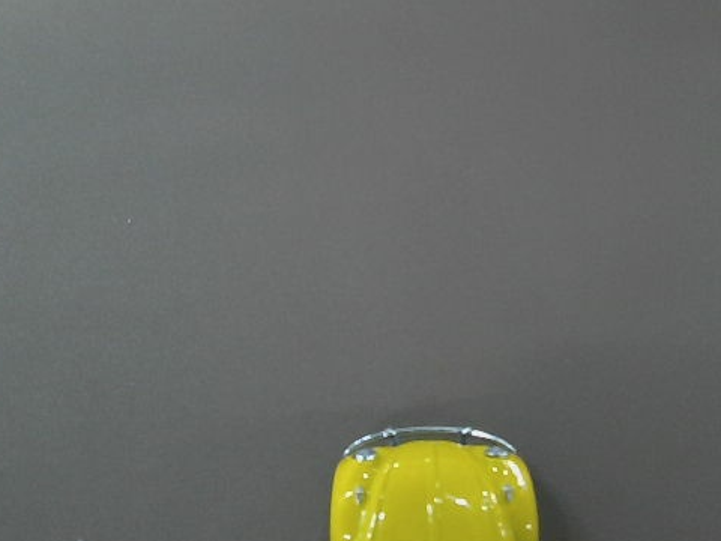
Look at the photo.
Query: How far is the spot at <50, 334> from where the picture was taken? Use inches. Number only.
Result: 8.1
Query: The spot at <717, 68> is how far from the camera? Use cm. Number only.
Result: 23.1
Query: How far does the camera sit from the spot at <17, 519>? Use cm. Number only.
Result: 18.3
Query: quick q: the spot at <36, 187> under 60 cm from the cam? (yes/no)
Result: yes
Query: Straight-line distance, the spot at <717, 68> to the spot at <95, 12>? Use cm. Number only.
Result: 21.7
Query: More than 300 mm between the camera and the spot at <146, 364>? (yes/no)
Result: no
